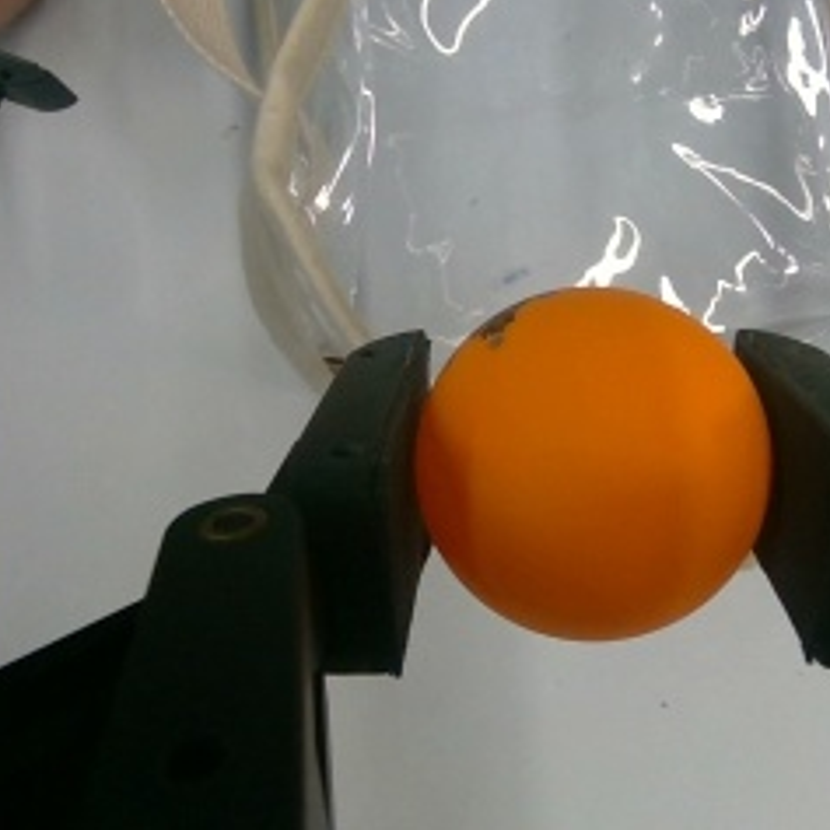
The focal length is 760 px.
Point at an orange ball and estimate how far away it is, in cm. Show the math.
Pixel: (593, 439)
Edge pixels: (469, 339), (716, 587)
Span in pixels = √((716 − 469)² + (587 − 339)²) = 350 px
Real span ≈ 4.2 cm
Distance = focal length × real span ÷ span in pixels = 760 × 4.2 ÷ 350 = 9.1 cm
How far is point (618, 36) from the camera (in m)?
0.325
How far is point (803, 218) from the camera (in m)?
0.320
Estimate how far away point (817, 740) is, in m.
0.318
